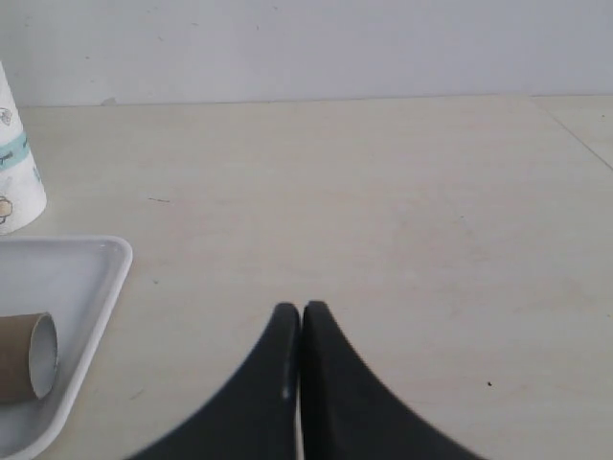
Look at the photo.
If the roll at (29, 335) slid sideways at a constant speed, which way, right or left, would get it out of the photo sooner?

left

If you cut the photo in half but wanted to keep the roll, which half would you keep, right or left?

left

